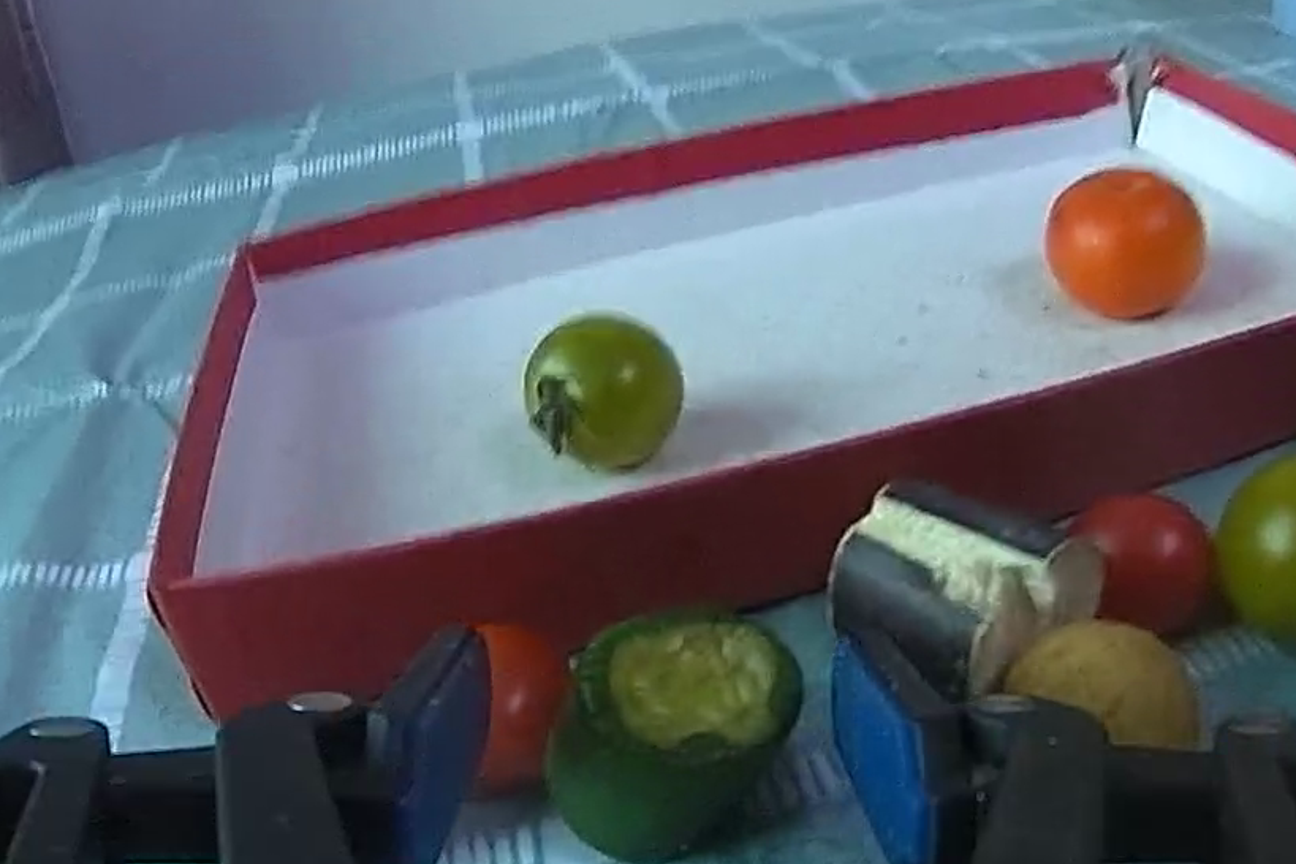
Identify whichever of the green tomato located at x=603, y=386 and the red tray lies farther from the camera. Answer: the red tray
Can you tell how far the red tomato located at x=1157, y=551 is from the camera? Answer in mm. Answer: Roughly 185 mm.
Can I get the width of the green tomato located at x=603, y=386? Answer in mm. Answer: Around 35 mm across.
